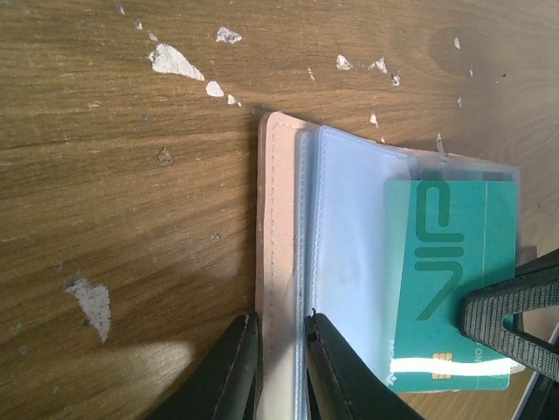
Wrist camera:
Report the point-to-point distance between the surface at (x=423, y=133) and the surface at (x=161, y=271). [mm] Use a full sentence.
The straight-line distance between the surface at (x=423, y=133) and the surface at (x=161, y=271) is 137 mm.

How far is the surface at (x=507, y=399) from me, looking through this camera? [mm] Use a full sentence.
The camera sees the surface at (x=507, y=399) at a depth of 252 mm.

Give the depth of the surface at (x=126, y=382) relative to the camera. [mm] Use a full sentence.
The estimated depth of the surface at (x=126, y=382) from the camera is 77 mm.

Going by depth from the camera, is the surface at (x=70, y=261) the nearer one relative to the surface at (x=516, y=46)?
yes

